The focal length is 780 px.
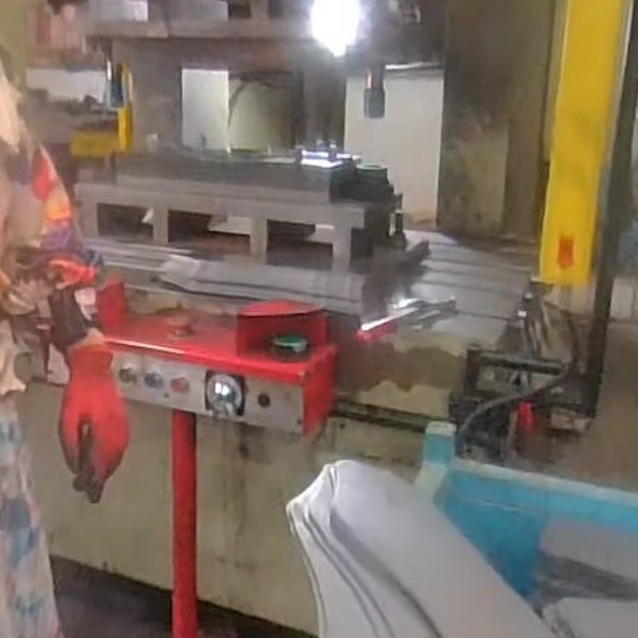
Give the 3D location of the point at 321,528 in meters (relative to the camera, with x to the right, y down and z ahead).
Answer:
(0.002, 0.238, 0.920)

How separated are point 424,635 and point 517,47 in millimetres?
1460

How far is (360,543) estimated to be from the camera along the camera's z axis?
90.7cm

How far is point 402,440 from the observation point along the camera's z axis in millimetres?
1388

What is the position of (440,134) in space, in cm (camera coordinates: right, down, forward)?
(31.2, -47.6, 197.4)

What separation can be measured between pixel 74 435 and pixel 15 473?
76mm

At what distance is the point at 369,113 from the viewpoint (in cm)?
165.7

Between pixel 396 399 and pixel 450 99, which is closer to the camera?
pixel 396 399

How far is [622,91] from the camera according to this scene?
3.535ft

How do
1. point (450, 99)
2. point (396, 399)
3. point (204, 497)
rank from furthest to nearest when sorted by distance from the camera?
point (450, 99), point (204, 497), point (396, 399)

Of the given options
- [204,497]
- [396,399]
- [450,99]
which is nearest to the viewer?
[396,399]

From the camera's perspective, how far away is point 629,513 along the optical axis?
108.9 centimetres

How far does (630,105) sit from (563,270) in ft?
0.819

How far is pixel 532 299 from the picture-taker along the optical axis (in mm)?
1607

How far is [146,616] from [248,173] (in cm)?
98.9

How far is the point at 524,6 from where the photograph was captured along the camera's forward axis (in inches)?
69.70

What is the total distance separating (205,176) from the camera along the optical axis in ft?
5.730

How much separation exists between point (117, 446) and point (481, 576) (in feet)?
1.491

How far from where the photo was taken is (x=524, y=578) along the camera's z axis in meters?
1.014

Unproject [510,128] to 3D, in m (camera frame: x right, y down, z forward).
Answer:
(0.479, -0.478, 1.928)

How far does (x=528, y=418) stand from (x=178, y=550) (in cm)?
154.7

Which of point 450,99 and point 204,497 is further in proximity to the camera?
point 450,99
